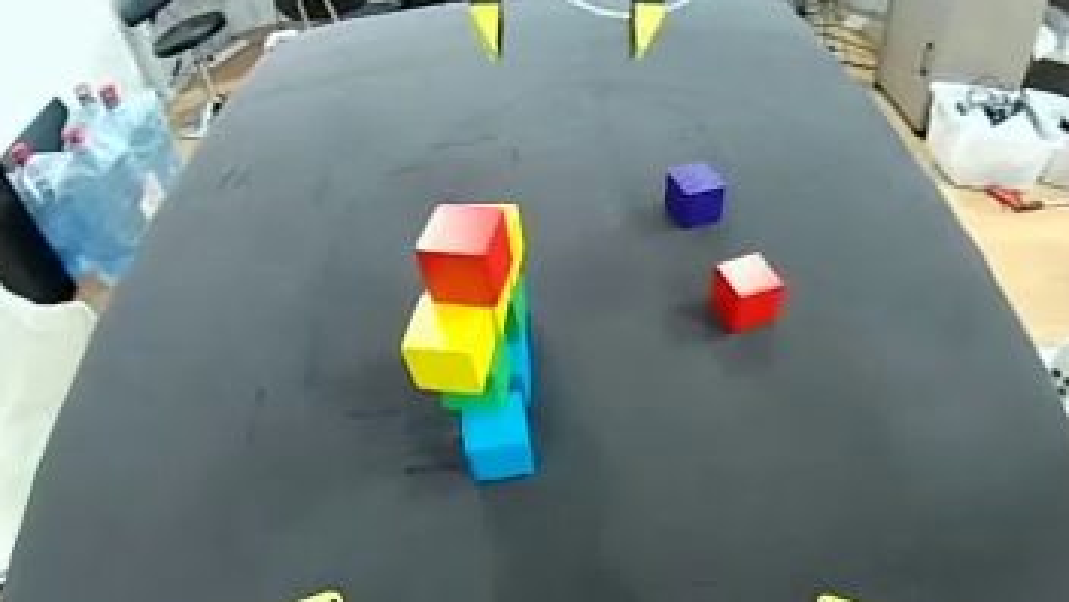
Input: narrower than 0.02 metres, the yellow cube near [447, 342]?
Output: no
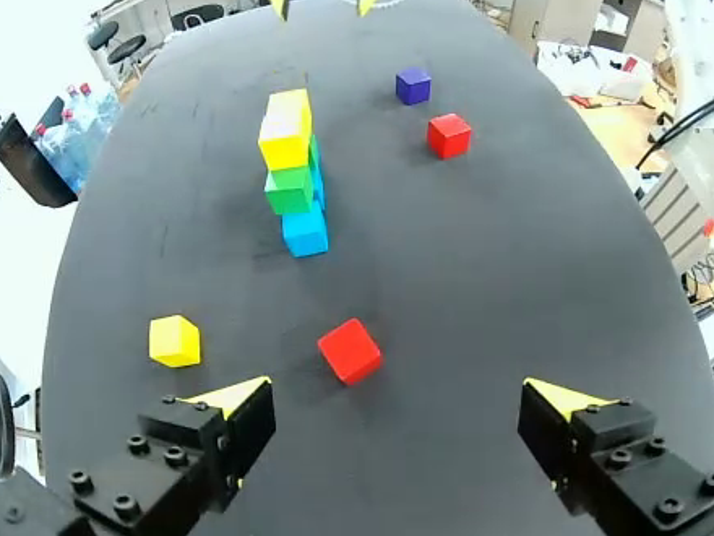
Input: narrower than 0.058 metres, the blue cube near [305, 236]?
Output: yes
